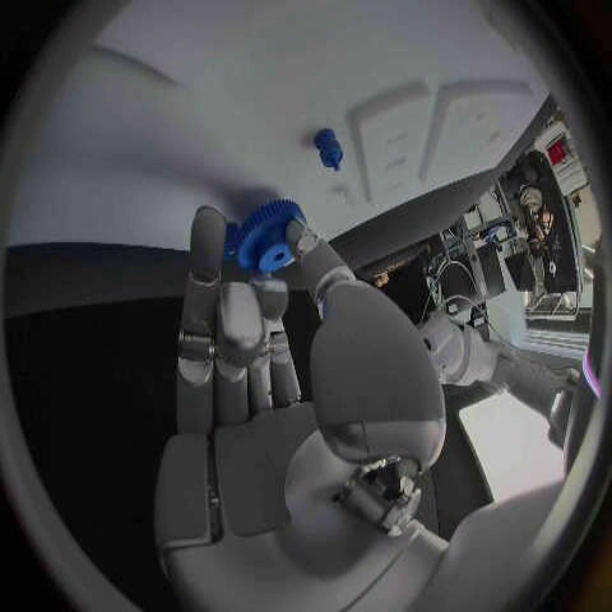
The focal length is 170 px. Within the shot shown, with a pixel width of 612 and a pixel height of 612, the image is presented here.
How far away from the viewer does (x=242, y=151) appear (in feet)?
0.257

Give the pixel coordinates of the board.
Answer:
(255, 89)

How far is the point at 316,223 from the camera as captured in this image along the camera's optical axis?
19.3 cm

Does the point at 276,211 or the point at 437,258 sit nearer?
the point at 276,211

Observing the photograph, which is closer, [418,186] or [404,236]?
[418,186]

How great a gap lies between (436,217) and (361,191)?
11.86 inches

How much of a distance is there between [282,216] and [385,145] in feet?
0.280

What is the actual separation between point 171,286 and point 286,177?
8.09 inches

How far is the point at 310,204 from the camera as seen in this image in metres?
0.153

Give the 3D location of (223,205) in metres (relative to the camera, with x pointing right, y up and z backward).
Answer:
(-0.057, 0.060, -0.113)

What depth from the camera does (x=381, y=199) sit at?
172 millimetres

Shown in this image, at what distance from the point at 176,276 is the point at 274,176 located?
170mm

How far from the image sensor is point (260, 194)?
0.118m

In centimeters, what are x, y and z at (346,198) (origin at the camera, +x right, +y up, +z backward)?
(4.6, 8.8, -15.8)

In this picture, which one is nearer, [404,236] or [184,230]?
[184,230]

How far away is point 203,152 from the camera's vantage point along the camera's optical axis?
0.068m

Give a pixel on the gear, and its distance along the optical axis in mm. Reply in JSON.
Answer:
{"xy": [265, 244], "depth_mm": 116}

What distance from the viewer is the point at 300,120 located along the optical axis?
7.1 centimetres

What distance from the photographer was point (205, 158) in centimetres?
7.2
